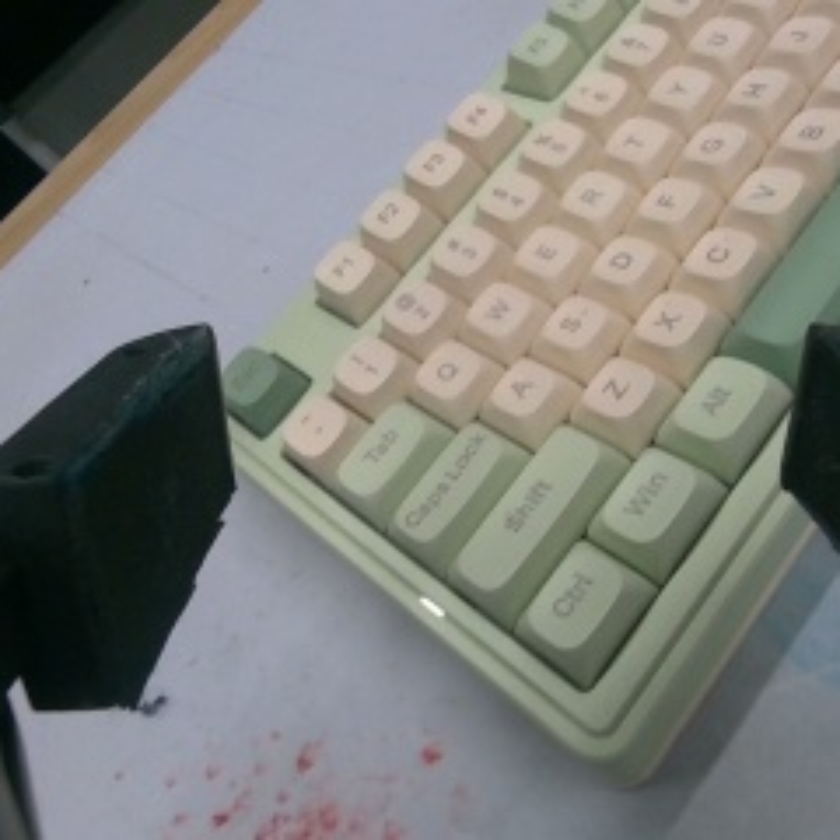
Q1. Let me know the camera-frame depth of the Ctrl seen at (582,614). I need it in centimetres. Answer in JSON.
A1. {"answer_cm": 14}

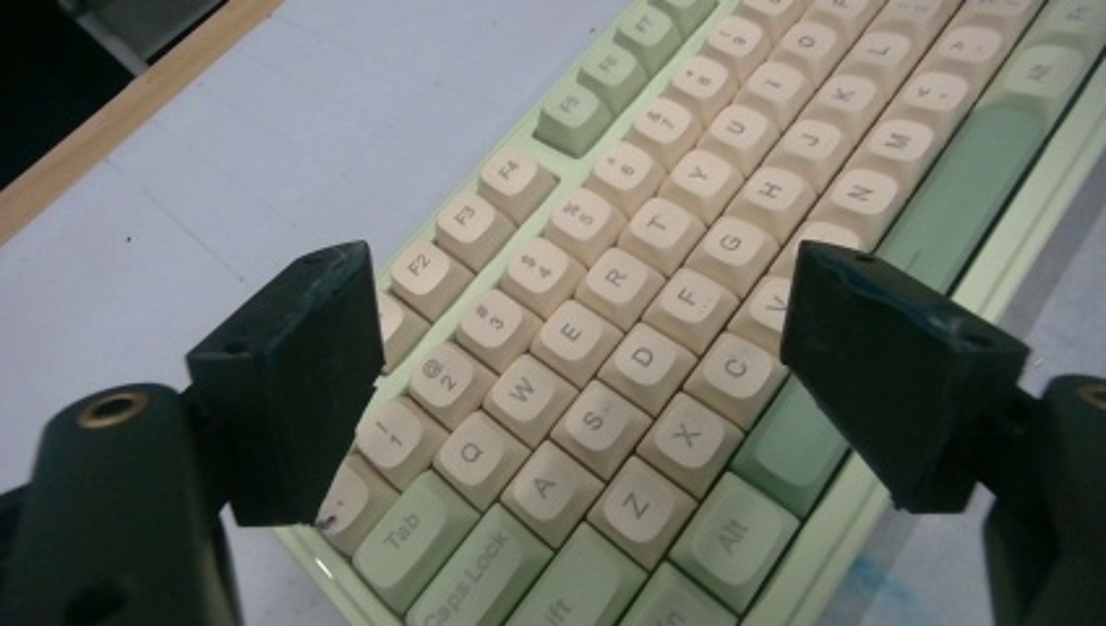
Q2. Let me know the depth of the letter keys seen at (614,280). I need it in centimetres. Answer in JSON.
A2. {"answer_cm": 15}

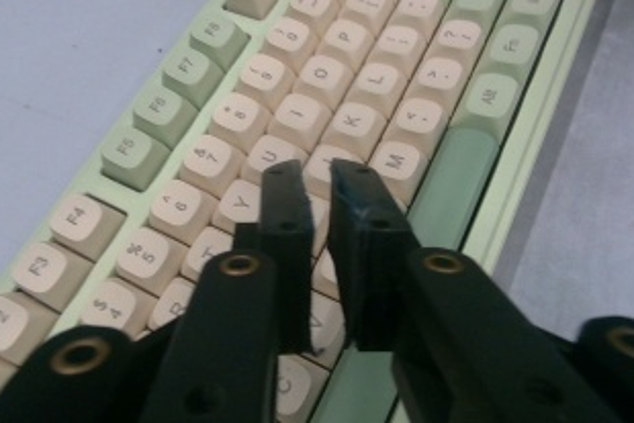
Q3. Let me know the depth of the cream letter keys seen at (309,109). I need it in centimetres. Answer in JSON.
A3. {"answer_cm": 15}

